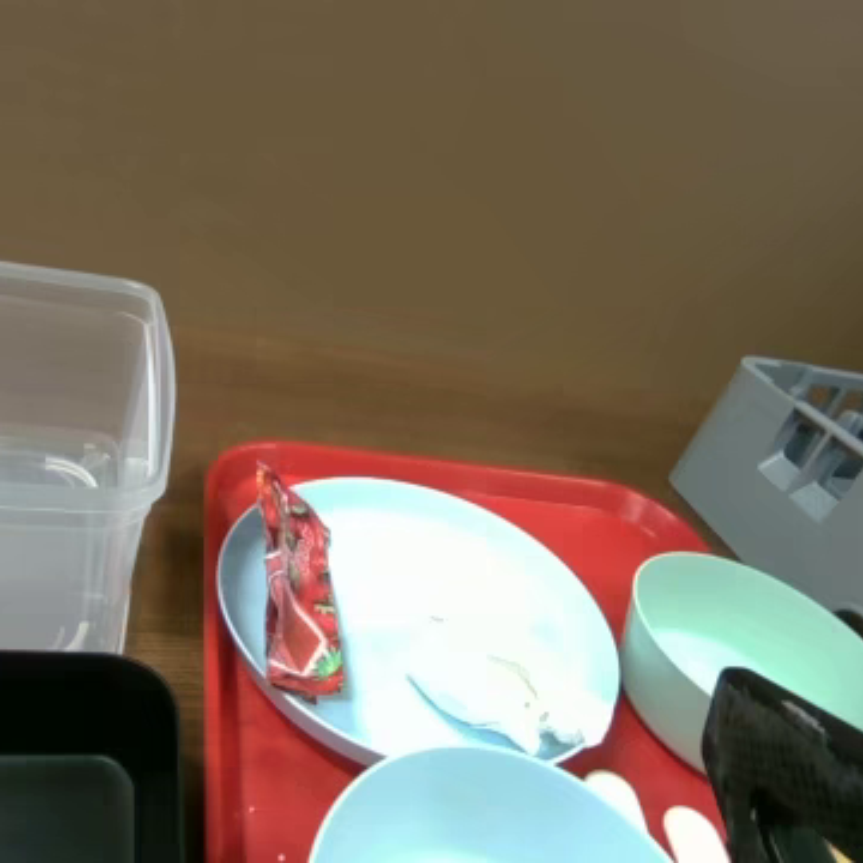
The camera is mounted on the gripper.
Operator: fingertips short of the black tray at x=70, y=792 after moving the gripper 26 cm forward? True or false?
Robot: false
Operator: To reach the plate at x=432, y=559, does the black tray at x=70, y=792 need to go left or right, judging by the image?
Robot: right
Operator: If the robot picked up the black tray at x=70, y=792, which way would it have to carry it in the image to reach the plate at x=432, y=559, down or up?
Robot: up
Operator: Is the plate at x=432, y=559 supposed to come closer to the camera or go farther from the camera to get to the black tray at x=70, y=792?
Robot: closer
